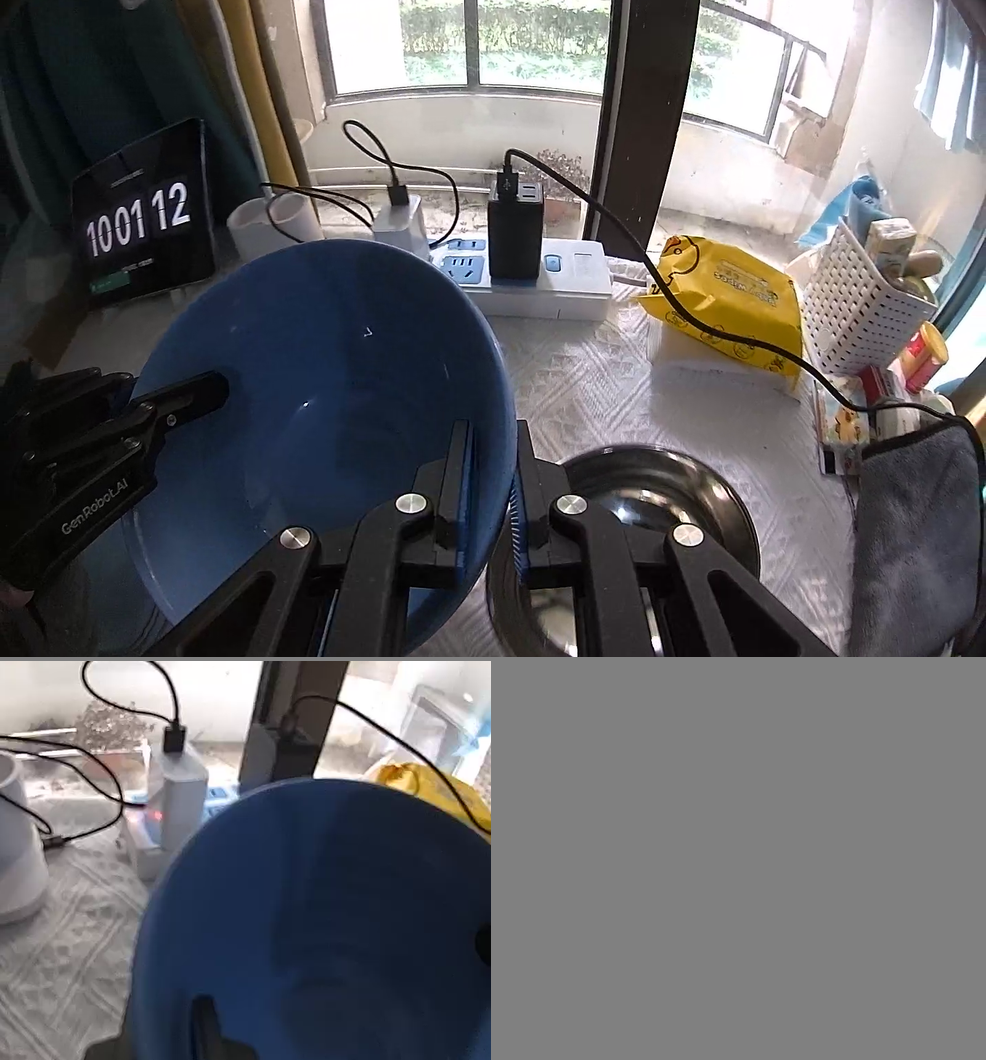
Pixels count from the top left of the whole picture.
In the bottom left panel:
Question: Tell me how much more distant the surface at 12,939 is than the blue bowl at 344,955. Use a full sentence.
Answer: The offset in depth of the surface at 12,939 relative to the blue bowl at 344,955 is 37 mm.

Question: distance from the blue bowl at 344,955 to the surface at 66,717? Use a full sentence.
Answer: Between the blue bowl at 344,955 and the surface at 66,717, the distance is 1794 mm.

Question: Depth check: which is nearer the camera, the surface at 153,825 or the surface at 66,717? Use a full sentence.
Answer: Depth-wise, of the surface at 153,825 and the surface at 66,717, the nearer is the surface at 153,825.

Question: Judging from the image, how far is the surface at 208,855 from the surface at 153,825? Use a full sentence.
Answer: The distance of the surface at 208,855 from the surface at 153,825 is about 153 mm.

